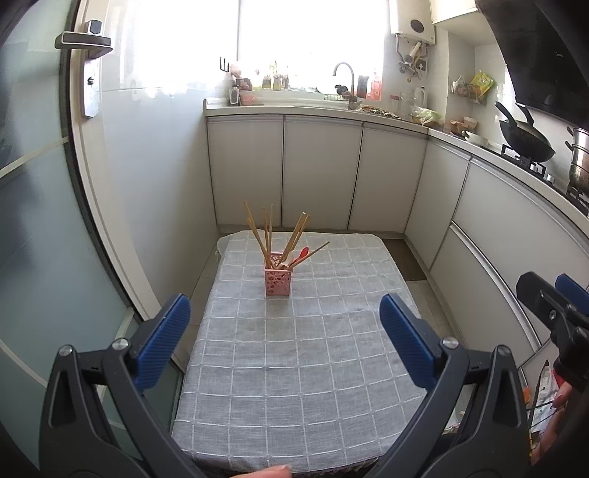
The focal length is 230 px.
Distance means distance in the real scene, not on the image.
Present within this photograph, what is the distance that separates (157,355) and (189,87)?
924 mm

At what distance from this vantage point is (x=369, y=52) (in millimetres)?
1191

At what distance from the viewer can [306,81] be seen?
131.9cm

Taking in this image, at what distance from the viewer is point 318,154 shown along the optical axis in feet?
3.419

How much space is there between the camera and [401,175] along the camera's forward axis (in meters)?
1.086

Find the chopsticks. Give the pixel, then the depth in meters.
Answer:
(295, 235), 0.566 meters

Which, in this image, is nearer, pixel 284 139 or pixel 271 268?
pixel 271 268

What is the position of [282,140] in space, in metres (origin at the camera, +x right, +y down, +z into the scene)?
(-0.013, -0.435, 1.005)

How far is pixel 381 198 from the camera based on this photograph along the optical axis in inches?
45.76

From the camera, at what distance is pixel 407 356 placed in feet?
0.243

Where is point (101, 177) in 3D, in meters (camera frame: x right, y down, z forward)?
(-0.314, -0.095, 0.283)

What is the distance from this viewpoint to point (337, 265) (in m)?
0.695

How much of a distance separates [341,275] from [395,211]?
2.542 feet

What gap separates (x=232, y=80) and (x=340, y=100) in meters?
0.706

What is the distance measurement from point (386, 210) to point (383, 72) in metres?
1.058

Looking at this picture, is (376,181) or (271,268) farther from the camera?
(376,181)

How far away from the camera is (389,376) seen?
0.381 meters

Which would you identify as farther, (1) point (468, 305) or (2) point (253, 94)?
(2) point (253, 94)

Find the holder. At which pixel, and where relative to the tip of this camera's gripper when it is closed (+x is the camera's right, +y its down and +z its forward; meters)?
[278,281], offset (-0.016, 0.087, 0.419)
